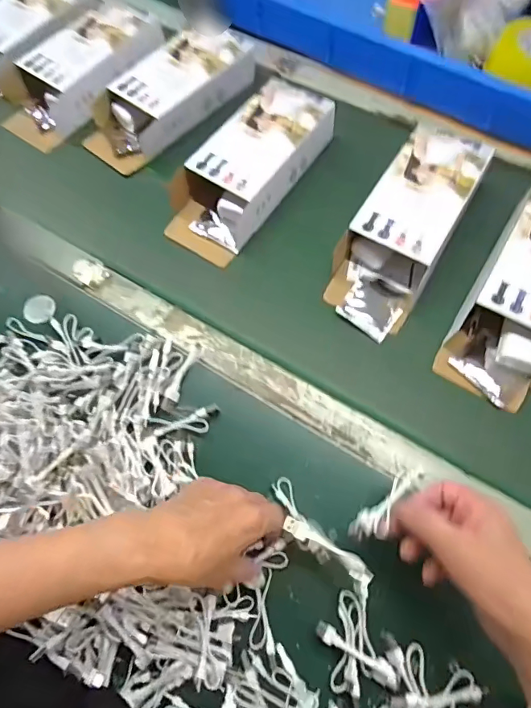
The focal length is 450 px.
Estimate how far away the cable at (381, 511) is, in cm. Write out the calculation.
Endpoints: (349, 536), (422, 471)
Real size ≈ 7.9 cm
Apparent size = √((422 − 349)² + (536 − 471)²) = 98 px
Distance = focal length × real size / apparent size = 450 × 7.9 / 98 = 36.3 cm
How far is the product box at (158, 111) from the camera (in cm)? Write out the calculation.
Endpoints: (91, 153), (239, 39)
Real size ≈ 25.7 cm
Apparent size = √((239 − 91)² + (153 − 39)²) = 187 px
Distance = focal length × real size / apparent size = 450 × 25.7 / 187 = 61.8 cm
